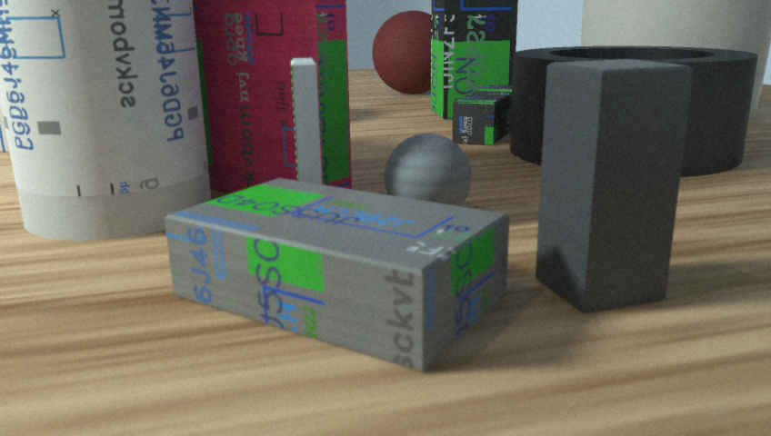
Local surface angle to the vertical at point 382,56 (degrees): 2
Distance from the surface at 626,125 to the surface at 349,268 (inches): 2.8
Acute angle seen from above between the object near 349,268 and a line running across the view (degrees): 32
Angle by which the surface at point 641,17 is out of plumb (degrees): 0
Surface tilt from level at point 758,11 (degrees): 90
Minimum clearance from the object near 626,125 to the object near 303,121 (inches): 2.9
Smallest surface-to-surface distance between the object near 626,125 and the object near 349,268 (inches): 0.5
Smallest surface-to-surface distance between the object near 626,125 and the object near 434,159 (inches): 1.8
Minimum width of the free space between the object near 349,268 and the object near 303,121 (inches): 0.4
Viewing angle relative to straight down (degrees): 72
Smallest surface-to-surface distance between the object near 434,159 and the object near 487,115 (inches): 4.5
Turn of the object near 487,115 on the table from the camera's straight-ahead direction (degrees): 23
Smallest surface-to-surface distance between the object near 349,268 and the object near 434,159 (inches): 1.3
